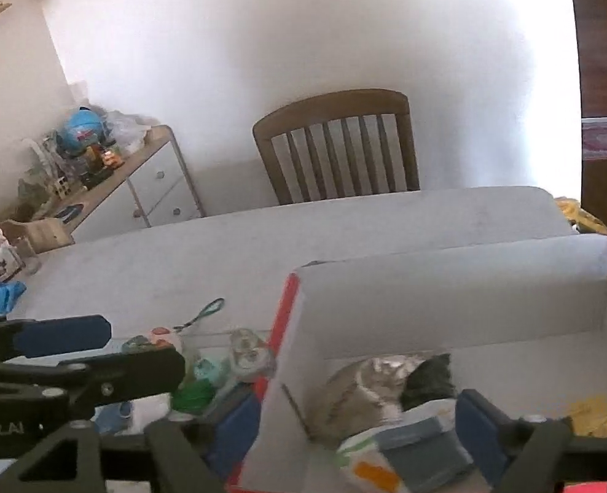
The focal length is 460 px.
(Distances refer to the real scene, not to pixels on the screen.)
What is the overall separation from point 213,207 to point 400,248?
1142 mm

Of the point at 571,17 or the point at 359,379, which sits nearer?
the point at 359,379

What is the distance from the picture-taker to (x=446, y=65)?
119.3 cm

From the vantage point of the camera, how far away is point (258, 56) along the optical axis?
50.91 inches

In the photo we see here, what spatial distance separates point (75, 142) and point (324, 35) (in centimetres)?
85.5

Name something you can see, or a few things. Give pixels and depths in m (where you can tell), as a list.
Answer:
- white packet [401,455]: 0.276 m
- crumpled foil bag [363,395]: 0.314 m
- red-and-white cardboard box [456,265]: 0.363 m
- wooden chair [340,148]: 1.349 m
- cluttered sideboard [123,178]: 1.226 m
- small clear bottle [246,355]

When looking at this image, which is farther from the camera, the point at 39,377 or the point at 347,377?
the point at 347,377

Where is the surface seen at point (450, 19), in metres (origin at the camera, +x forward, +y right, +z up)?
(1.115, 0.383, 0.643)

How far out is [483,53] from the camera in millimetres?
1144

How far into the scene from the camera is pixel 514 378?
0.353m

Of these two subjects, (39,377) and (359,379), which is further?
(359,379)

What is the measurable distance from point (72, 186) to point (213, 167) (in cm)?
48.4

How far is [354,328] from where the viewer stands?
16.44 inches

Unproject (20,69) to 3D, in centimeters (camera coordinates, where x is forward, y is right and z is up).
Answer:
(121.7, -94.4, 59.7)

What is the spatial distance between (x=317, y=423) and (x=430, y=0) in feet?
3.822

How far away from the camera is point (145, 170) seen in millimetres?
1327

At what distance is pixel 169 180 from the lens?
4.743 feet

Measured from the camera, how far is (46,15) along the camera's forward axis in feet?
4.256
